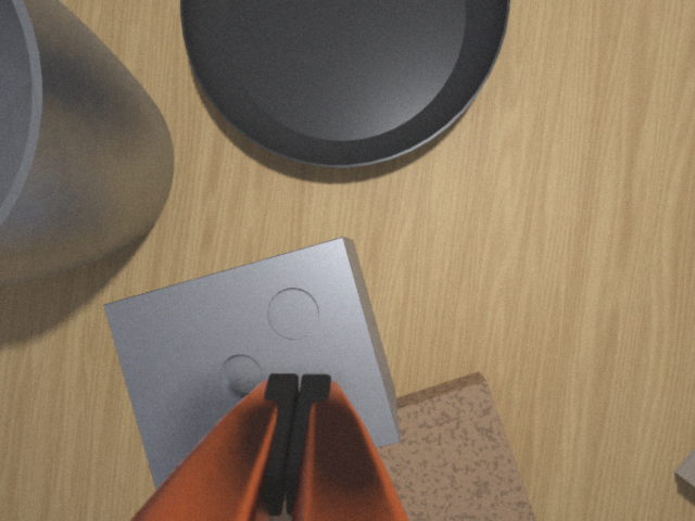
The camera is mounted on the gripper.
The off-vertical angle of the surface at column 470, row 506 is 90°.
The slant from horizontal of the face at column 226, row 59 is 33°.
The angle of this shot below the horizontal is 85°.
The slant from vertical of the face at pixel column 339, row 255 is 90°.
